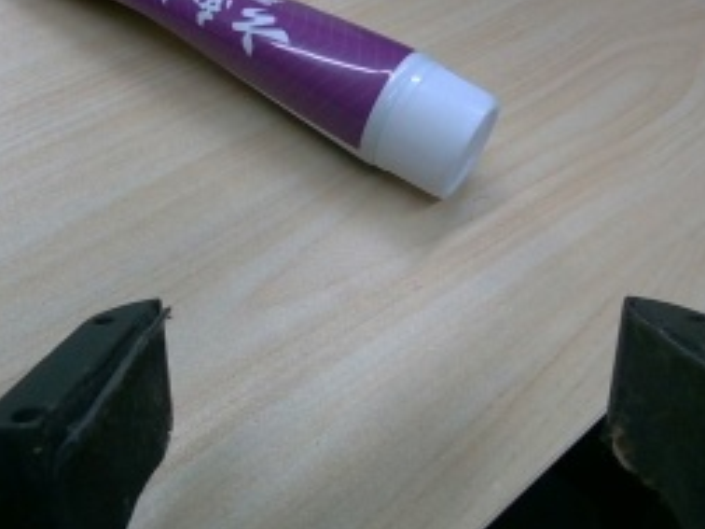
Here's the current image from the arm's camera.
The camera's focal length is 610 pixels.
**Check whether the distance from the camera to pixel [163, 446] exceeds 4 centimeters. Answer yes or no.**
yes

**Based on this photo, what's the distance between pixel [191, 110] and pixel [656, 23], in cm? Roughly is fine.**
about 16 centimeters

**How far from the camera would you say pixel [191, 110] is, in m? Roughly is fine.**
about 0.17 meters

